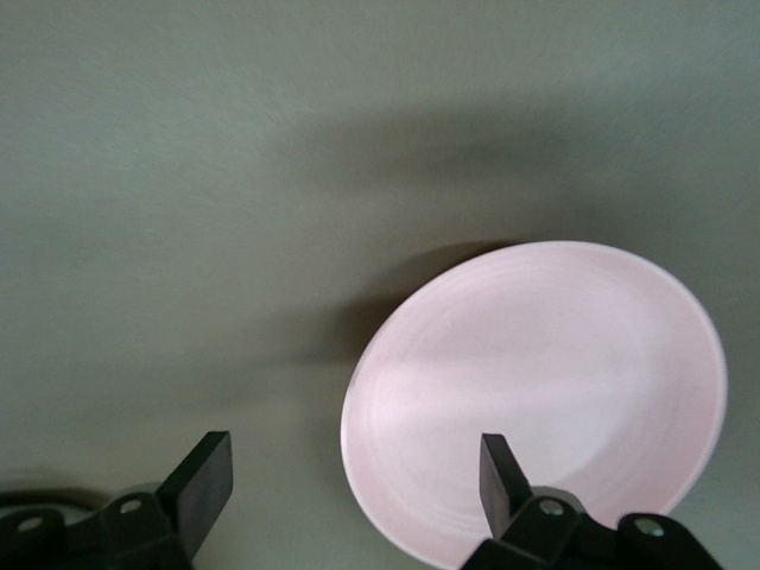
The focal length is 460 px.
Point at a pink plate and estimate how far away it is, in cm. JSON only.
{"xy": [546, 392], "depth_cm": 25.7}
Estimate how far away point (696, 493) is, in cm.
29.1
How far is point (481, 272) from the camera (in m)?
0.223
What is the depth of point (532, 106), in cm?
21.3
